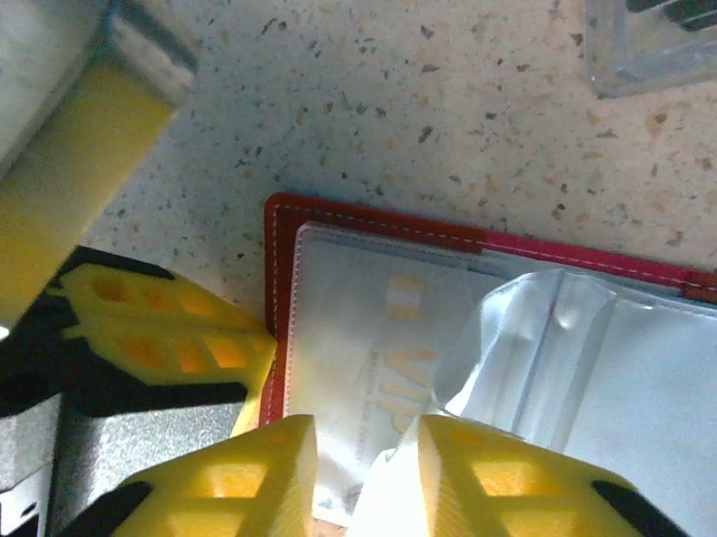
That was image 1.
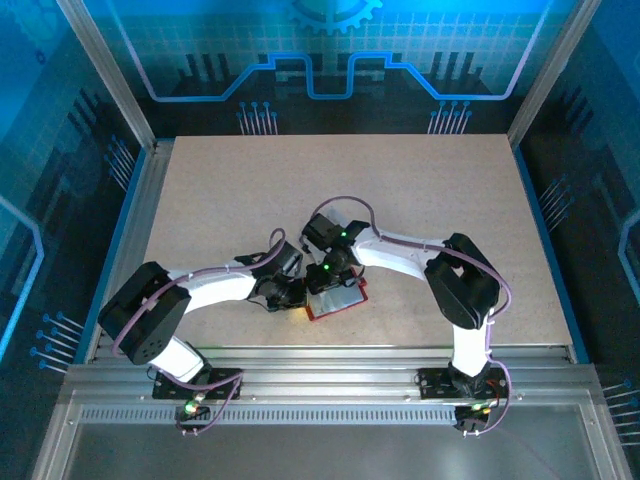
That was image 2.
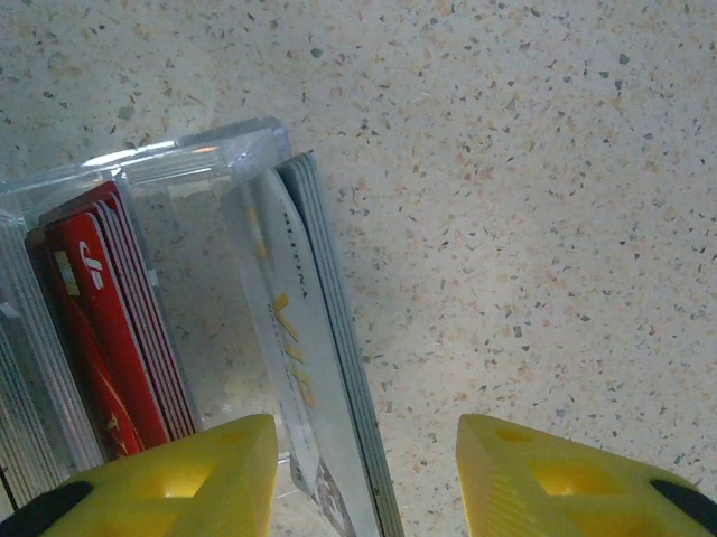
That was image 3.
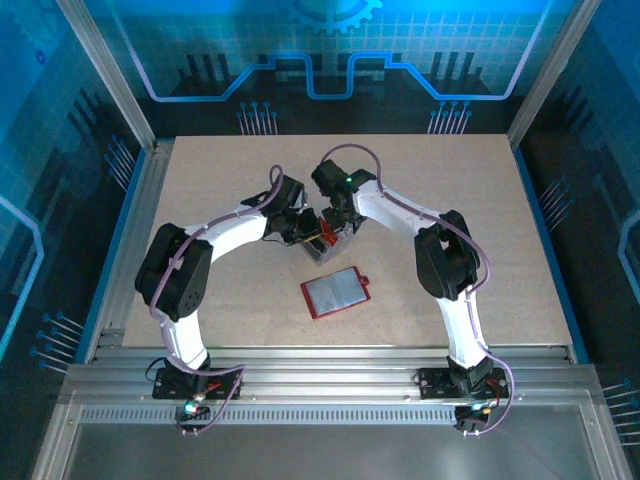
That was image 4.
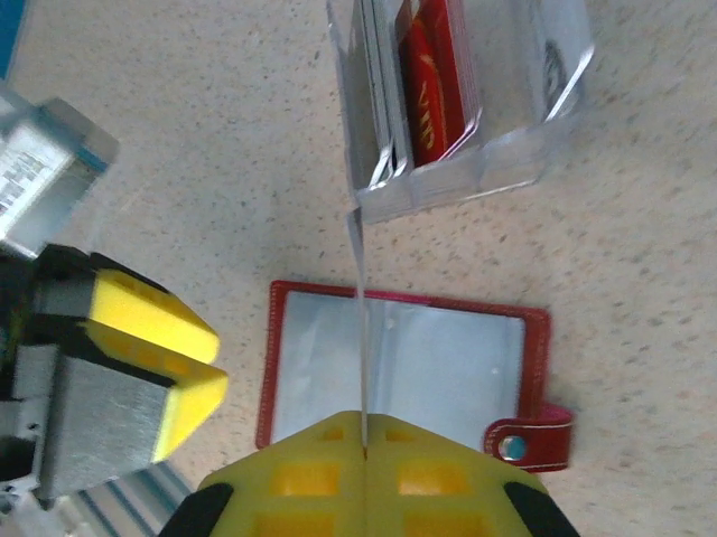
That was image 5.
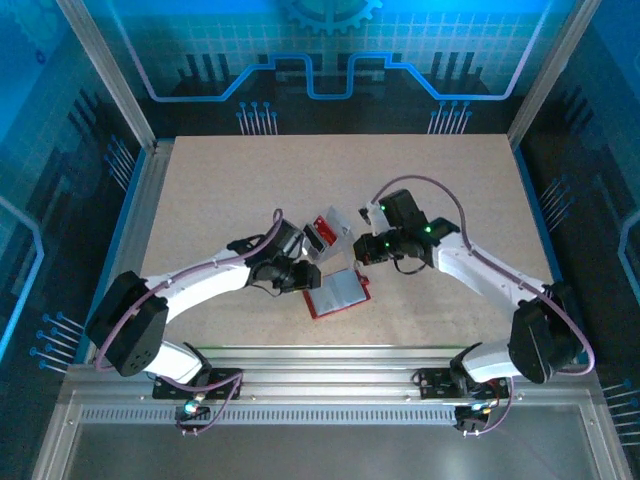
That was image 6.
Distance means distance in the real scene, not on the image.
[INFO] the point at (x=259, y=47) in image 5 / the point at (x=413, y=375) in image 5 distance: 23.8 cm
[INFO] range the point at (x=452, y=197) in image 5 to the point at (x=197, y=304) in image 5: 19.3 cm
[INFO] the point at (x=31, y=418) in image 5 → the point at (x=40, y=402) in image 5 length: 0.7 cm
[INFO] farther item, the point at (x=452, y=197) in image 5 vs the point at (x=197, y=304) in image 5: The point at (x=197, y=304) in image 5
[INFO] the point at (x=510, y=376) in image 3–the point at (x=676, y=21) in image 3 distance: 14.4 cm
